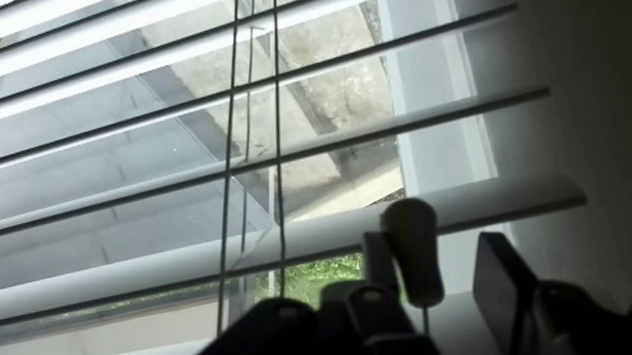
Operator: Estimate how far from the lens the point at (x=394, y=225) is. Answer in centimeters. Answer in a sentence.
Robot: Seen from the camera, the point at (x=394, y=225) lies at a depth of 16.4 centimeters.
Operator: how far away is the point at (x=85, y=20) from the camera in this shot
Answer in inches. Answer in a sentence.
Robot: The camera sees the point at (x=85, y=20) at a depth of 13.7 inches.
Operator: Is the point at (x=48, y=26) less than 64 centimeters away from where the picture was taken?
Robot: yep
